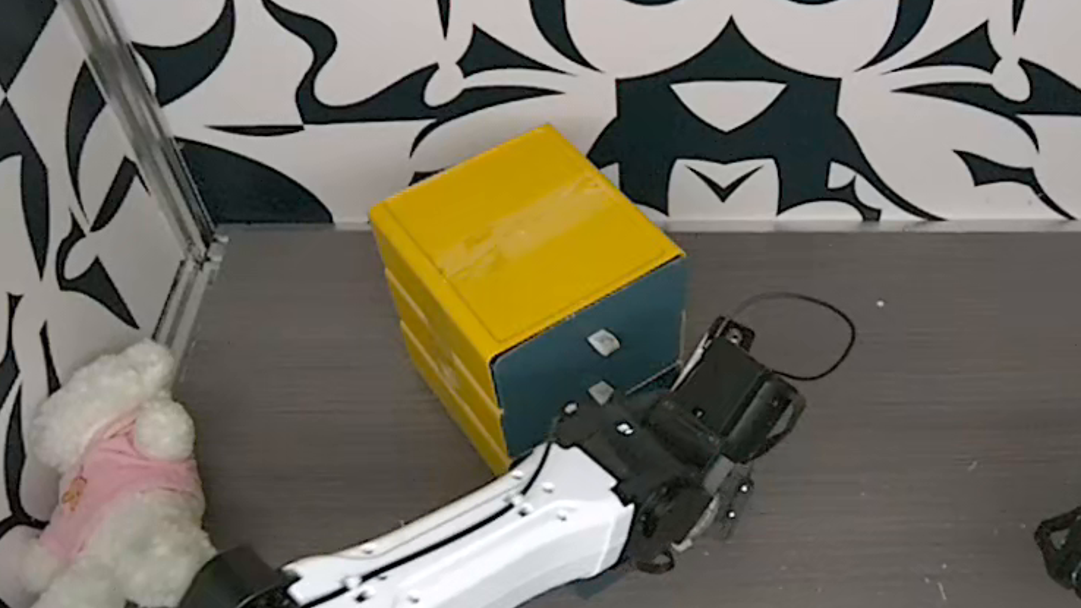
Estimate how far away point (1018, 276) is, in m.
1.228
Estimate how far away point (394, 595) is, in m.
0.493
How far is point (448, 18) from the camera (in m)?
1.071
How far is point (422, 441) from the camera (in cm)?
57.2
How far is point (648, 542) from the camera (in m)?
0.620
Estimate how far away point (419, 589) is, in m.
0.501
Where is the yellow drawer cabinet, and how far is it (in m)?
(479, 267), 0.857 m
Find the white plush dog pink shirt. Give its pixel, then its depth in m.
(128, 519), 0.891 m
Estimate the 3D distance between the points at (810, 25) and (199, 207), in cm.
69.5
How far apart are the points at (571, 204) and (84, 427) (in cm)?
46.5
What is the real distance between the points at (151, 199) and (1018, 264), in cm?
94.4
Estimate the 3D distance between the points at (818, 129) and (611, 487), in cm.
68.2
